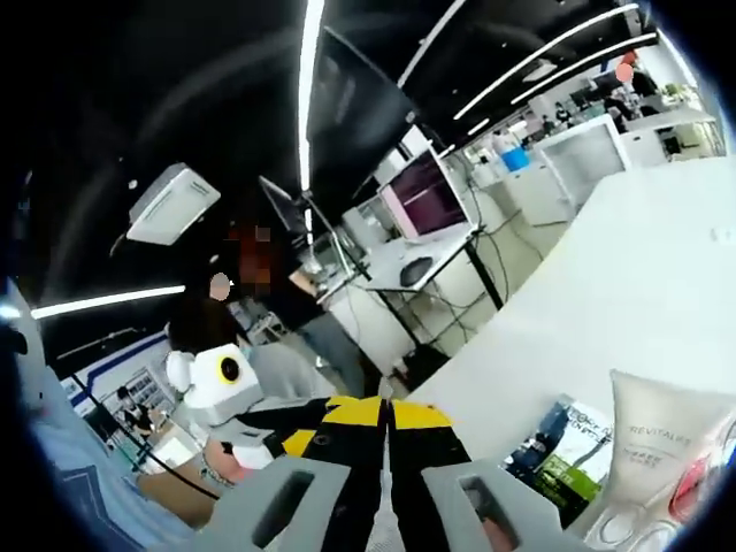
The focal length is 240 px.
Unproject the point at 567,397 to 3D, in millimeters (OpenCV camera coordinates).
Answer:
(212, 126, 199)

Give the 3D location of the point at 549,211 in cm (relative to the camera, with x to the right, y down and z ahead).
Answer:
(189.5, -87.5, 220.8)

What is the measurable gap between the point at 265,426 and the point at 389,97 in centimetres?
57.8

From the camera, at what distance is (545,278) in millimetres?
427

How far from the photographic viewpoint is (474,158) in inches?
162.20

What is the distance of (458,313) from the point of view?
2.041 m

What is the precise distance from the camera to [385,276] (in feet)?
2.495

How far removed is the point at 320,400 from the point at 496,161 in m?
3.257

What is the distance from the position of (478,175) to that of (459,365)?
10.685ft

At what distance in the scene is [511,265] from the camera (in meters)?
2.238

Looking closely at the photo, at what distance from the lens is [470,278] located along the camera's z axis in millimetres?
2040

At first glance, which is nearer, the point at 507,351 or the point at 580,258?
the point at 507,351

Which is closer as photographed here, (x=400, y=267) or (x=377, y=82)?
(x=377, y=82)

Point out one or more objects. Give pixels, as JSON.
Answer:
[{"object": "white tube", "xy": [667, 443]}, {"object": "green sachet", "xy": [572, 454]}]

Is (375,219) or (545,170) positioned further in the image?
(375,219)

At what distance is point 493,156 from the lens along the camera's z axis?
2536mm

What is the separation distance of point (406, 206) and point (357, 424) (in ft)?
2.497

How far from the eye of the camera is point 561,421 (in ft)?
0.583
